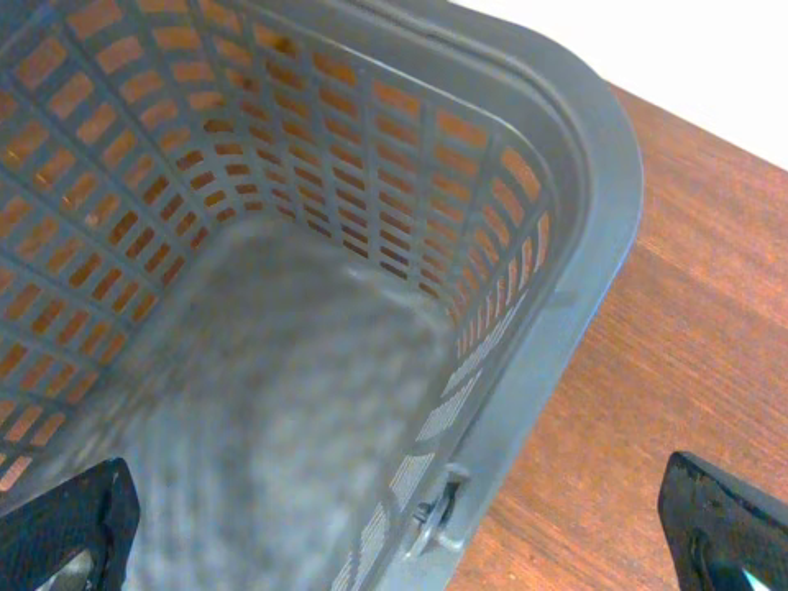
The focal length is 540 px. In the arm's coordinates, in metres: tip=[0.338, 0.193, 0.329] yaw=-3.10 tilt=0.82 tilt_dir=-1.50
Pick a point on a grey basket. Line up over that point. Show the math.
Grey basket: at (102, 128)
Where the gripper would land: (407, 492)
Gap right in the picture ≈ -0.195 m
Gap up in the picture ≈ 0.215 m
Picture right, in the arm's axes = (cos(yaw), sin(yaw)) = (cos(-3.10), sin(-3.10)) = (-0.999, -0.042)
Picture up, in the arm's axes = (-sin(yaw), cos(yaw)) = (0.042, -0.999)
Move = gap right · picture right + gap up · picture up = -0.195 · (-0.999, -0.042) + 0.215 · (0.042, -0.999) = (0.204, -0.207) m
New position = tip + move = (0.338, 0.193) + (0.204, -0.207) = (0.542, -0.014) m
Distance to move = √(0.204² + (-0.207)²) = 0.291 m
Lined up before the move (within 0.02 m)? 0.291 ≥ 0.02, so no
